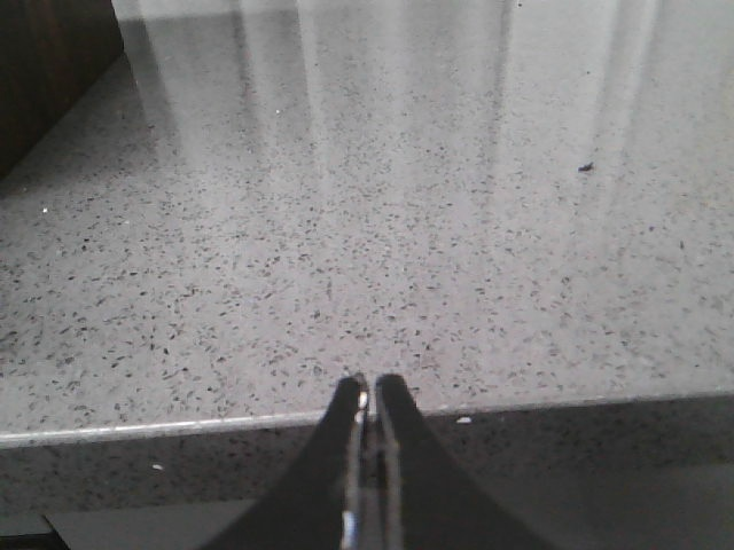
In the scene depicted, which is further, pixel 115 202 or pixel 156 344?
pixel 115 202

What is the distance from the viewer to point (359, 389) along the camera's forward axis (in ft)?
0.344

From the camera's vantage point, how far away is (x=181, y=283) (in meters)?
0.215

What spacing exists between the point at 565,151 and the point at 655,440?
6.35 inches

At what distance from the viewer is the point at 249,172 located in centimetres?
28.2

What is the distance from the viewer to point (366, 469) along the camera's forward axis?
0.098m

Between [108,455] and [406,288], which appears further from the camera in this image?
[406,288]

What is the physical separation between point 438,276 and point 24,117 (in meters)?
0.248

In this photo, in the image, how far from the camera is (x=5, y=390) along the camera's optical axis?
0.177m

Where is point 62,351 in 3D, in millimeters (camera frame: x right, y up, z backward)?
(-103, -29, -189)

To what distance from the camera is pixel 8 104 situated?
29.2 centimetres

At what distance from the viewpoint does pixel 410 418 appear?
9.3 centimetres

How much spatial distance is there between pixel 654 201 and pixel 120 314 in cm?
22.2

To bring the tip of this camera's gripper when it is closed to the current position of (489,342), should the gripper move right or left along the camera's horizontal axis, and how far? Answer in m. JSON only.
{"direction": "right", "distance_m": 0.038}

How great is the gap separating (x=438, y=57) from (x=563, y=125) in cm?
13.7

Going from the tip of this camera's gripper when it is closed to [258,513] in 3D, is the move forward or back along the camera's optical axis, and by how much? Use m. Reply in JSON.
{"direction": "back", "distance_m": 0.049}

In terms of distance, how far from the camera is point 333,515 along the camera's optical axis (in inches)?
2.67

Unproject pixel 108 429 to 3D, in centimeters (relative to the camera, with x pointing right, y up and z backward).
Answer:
(-7.6, -4.8, -16.3)

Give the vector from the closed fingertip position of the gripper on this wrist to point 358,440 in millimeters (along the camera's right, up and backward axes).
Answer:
(-3, 4, 29)

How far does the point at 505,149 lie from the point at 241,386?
0.189 meters

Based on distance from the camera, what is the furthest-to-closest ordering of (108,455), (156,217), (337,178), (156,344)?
(337,178) → (156,217) → (156,344) → (108,455)

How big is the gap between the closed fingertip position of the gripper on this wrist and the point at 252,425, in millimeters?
59

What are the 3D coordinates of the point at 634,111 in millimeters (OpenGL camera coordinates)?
(150, 86, -322)

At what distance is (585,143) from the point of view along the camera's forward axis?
0.293 metres

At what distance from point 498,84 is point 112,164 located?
9.33 inches

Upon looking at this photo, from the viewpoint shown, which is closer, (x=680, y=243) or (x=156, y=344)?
(x=156, y=344)

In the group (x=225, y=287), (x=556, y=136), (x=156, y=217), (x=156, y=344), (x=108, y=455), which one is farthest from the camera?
(x=556, y=136)
